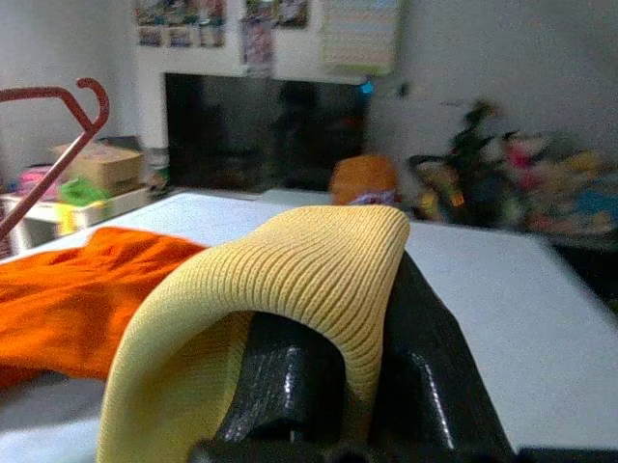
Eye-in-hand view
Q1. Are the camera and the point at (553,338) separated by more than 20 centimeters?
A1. Yes

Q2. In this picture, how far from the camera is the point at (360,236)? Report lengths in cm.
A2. 7.5 centimeters

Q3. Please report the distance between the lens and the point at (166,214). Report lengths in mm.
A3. 775 millimeters

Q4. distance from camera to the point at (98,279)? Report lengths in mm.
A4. 338 millimeters

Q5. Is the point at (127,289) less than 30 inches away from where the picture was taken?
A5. Yes

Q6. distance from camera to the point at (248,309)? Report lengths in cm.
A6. 6.3 centimeters

